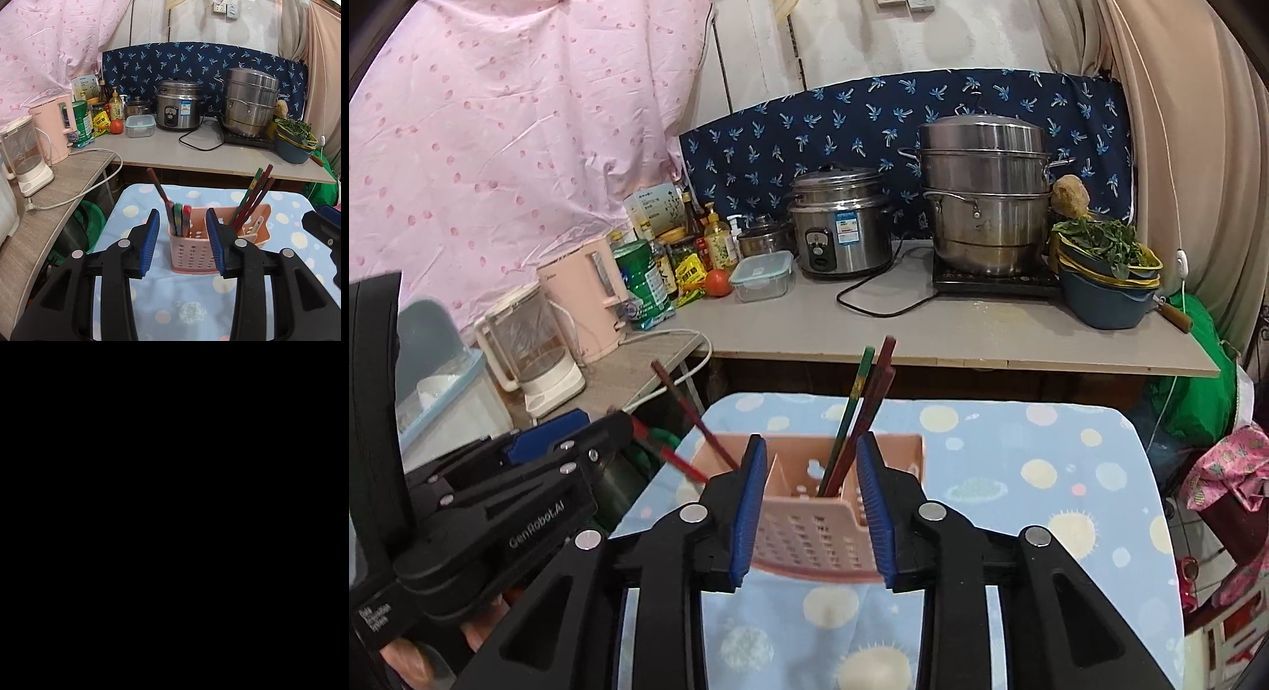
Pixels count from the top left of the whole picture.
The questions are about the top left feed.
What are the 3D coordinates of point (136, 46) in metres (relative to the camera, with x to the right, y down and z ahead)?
(-0.236, -0.809, 0.810)

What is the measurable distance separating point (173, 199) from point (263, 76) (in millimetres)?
625

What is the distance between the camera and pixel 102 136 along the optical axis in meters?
0.792

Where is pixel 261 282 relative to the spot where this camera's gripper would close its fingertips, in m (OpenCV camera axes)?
(0.026, 0.011, -0.085)

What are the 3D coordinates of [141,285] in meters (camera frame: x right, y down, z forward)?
(-0.063, 0.233, 0.265)

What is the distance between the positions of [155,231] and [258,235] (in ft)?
0.862

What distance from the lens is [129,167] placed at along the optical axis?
73.0 cm

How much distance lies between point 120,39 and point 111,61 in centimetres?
20.6

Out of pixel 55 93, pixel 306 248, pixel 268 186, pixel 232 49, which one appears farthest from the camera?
pixel 232 49

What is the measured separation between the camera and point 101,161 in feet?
1.742

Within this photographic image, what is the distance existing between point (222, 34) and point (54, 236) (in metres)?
1.335

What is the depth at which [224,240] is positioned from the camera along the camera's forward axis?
7.9 centimetres

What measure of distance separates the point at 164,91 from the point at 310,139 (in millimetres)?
742

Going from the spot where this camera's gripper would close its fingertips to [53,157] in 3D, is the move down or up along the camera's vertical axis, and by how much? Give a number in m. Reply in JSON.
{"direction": "up", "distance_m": 0.084}

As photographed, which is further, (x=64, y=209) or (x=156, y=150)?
(x=156, y=150)

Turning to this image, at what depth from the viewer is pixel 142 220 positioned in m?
0.416

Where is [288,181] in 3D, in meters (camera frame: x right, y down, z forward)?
(0.573, 0.058, 0.634)

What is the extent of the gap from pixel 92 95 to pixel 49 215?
87.0 centimetres

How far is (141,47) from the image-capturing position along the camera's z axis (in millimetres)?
814

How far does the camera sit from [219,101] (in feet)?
3.211

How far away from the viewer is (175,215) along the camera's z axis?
15.2 cm

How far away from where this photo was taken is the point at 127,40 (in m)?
0.864

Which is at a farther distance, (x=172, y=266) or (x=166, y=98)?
(x=166, y=98)

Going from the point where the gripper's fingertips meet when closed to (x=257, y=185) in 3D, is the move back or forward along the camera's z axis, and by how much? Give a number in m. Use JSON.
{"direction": "forward", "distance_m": 0.110}

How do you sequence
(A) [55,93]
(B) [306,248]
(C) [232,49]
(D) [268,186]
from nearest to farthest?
(D) [268,186], (B) [306,248], (A) [55,93], (C) [232,49]

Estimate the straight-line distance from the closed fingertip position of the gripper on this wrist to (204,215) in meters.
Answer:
0.156

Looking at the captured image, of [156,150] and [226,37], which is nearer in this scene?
[156,150]
